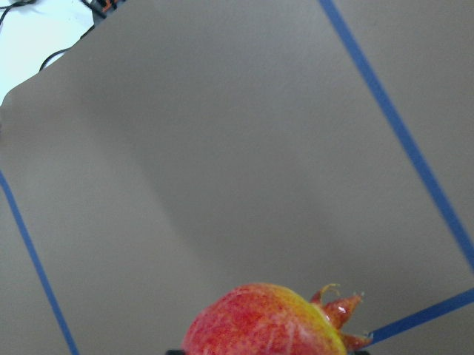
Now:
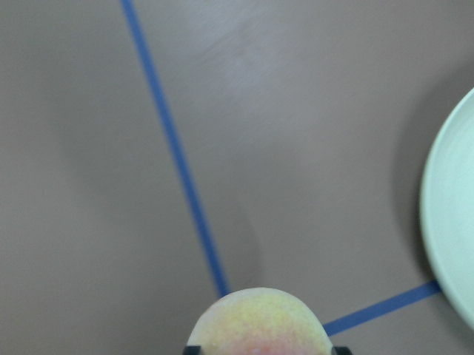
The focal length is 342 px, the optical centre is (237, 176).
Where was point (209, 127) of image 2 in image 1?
[411, 53]
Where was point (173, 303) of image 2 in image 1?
[399, 235]
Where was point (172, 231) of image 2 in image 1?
[387, 165]
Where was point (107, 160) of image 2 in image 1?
[305, 107]
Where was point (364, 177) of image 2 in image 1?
out of view
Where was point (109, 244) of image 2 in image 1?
[322, 187]
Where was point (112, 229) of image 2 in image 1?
[322, 172]
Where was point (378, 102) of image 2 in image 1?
out of view
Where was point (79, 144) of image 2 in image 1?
[274, 96]
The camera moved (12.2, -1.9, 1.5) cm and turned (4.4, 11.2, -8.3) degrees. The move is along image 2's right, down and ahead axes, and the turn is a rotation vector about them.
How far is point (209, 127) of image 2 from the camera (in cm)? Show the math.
In image 1: (411, 53)
Lens distortion: small
With the camera's turn undone = (411, 53) rotated by (-4.4, -11.2, 8.3) degrees = (343, 109)
Parallax in x = 343 - 209 = 134 px
Pixels from centre = 343 - 237 = 106 px
Depth = (focal length * move right - pixels from centre * move ahead) / parallax = (342 * 12.2 - 106 * 1.5) / 134 = (4172.4 - 159) / 134 = 4013.4 / 134 = 30.0 cm
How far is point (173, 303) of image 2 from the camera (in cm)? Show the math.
In image 1: (399, 235)
Lens distortion: small
With the camera's turn undone = (399, 235) rotated by (-4.4, -11.2, 8.3) degrees = (314, 275)
Parallax in x = 314 - 173 = 141 px
Pixels from centre = 314 - 237 = 77 px
Depth = (focal length * move right - pixels from centre * move ahead) / parallax = (342 * 12.2 - 77 * 1.5) / 141 = (4172.4 - 115.5) / 141 = 4056.9 / 141 = 28.8 cm
